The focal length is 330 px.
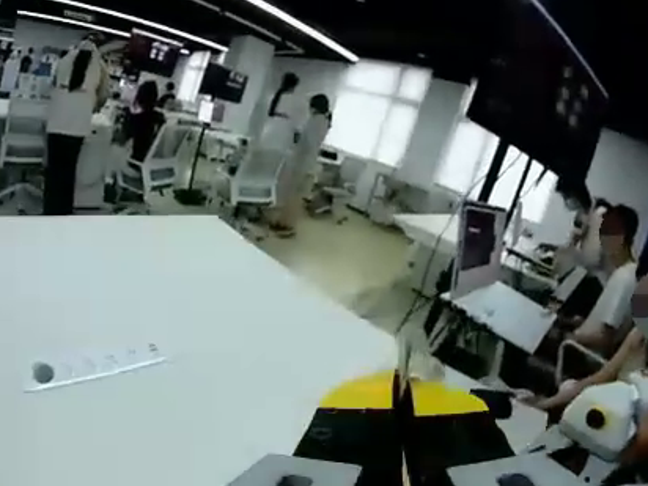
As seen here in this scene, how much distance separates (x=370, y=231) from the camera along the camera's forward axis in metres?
4.576

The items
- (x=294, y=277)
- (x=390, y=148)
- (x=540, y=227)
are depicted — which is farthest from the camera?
(x=390, y=148)

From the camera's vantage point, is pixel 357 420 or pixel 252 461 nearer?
pixel 357 420

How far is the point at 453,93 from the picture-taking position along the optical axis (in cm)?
434.7

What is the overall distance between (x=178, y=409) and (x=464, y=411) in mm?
449

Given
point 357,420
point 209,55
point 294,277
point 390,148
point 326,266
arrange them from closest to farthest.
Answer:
point 357,420 → point 294,277 → point 326,266 → point 390,148 → point 209,55

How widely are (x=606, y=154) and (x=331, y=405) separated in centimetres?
469.6

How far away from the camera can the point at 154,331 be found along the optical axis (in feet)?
1.745

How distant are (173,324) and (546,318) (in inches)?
36.76

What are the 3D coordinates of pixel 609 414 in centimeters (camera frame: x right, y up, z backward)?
(22.6, -15.6, -17.5)

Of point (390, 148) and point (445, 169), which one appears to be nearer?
point (445, 169)

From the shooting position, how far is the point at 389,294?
2.839m

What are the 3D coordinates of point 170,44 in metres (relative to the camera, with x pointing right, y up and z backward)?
(-1.618, 1.822, -2.585)

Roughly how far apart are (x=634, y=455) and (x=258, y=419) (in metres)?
0.498

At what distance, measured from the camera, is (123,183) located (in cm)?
234.9

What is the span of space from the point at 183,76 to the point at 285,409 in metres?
6.948

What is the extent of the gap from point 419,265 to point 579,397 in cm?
320.8

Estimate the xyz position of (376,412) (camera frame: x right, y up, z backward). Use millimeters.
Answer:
(12, -48, -85)

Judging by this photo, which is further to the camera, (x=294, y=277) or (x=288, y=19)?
(x=288, y=19)

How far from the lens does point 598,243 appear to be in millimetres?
1404

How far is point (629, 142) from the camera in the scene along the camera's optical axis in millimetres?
2746

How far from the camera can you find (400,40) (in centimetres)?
391.6

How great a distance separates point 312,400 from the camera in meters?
0.500
